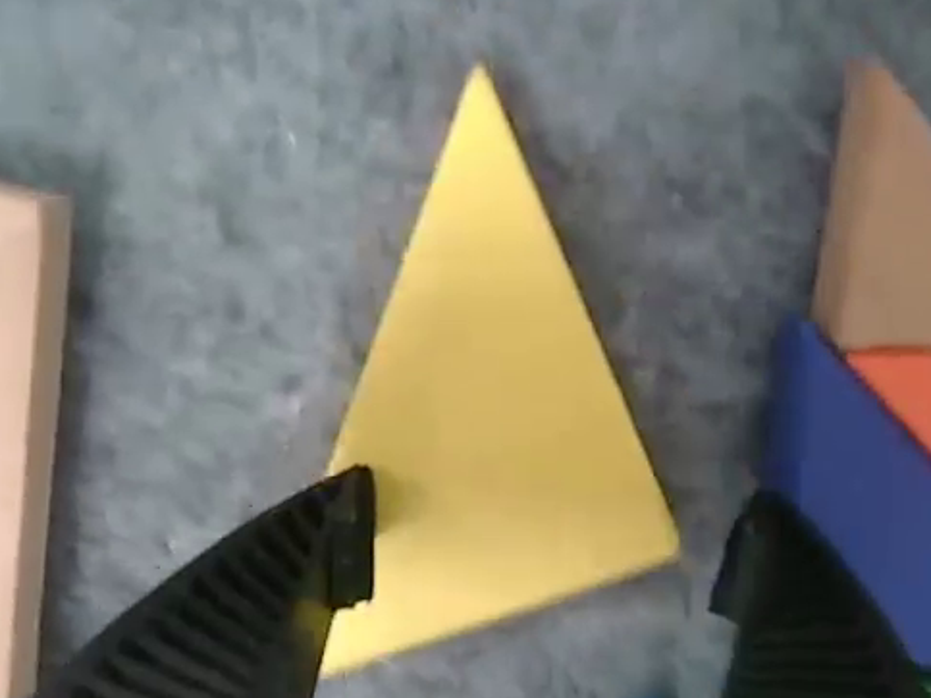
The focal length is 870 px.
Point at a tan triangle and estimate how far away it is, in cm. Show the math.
Pixel: (922, 255)
Edges: (918, 108), (918, 346)
Apparent span = 346 - 108 = 238 px
Actual span ≈ 2.9 cm
Depth = focal length × actual span / apparent span = 870 × 2.9 / 238 = 10.6 cm
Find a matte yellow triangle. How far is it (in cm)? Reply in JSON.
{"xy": [519, 502], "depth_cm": 12.2}
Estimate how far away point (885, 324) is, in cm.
11.0
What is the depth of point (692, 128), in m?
0.11
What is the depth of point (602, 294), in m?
0.12
